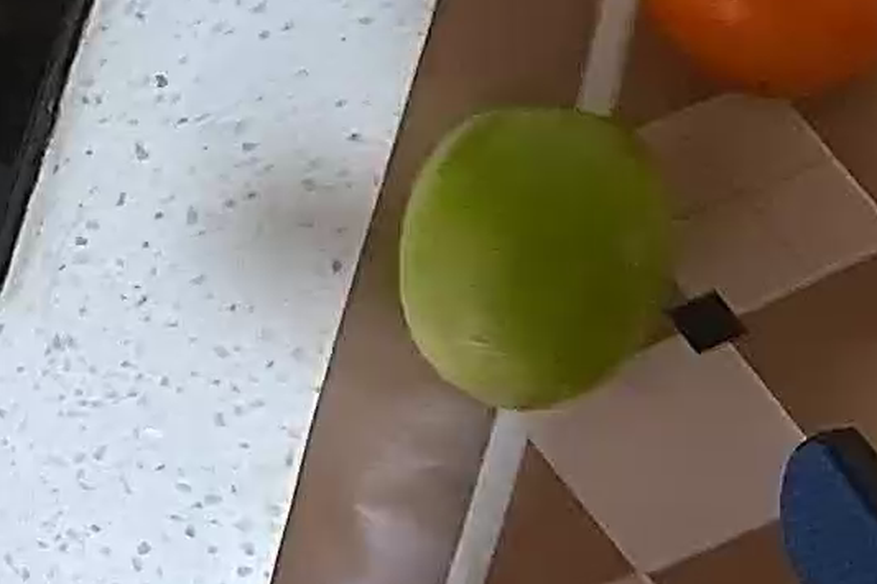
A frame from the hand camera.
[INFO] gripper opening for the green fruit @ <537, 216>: 0.053 metres
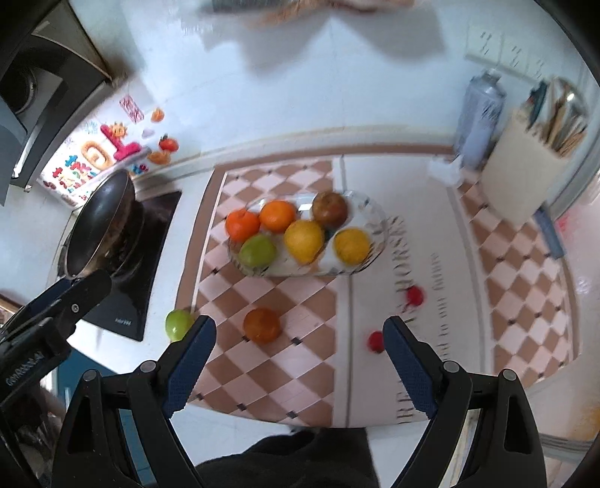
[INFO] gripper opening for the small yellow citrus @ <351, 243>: 0.054 metres
